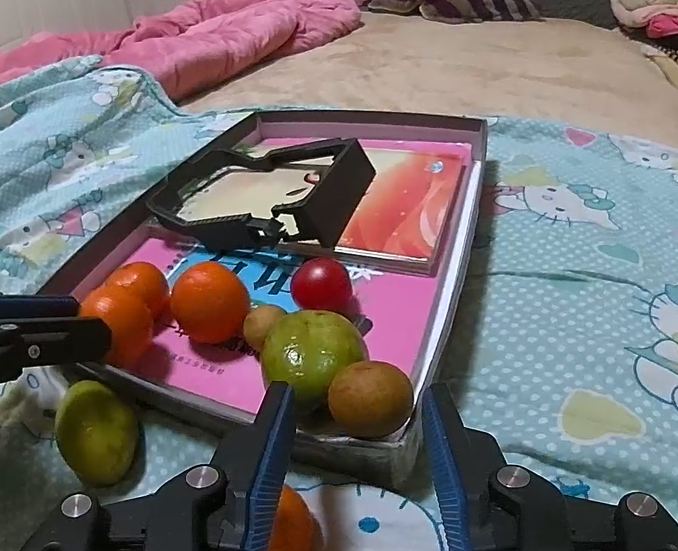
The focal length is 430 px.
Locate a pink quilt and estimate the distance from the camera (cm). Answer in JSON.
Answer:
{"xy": [231, 29], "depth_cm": 76.7}

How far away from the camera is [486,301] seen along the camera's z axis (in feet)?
0.700

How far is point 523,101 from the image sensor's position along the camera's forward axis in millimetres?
475

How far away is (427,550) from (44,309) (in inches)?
7.66

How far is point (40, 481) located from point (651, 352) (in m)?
0.296

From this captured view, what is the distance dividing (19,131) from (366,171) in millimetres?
436

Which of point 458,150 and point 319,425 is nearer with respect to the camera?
point 319,425

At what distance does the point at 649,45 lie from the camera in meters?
1.023

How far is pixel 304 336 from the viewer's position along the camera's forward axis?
0.522ft

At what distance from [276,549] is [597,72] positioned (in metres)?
0.839

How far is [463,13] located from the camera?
1.141m

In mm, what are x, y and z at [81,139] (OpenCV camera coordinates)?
(-315, -165, 441)

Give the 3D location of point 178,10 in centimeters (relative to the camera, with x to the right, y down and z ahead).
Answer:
(-51.9, -83.8, 111.7)

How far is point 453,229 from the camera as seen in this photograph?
25.3 cm

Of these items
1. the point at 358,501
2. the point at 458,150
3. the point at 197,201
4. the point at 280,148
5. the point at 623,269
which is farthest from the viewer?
the point at 280,148

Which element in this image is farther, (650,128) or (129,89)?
(129,89)

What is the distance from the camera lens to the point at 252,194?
310 millimetres

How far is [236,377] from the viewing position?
0.192 meters

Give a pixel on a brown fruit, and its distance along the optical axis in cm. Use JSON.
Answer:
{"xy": [371, 398], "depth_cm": 12.7}
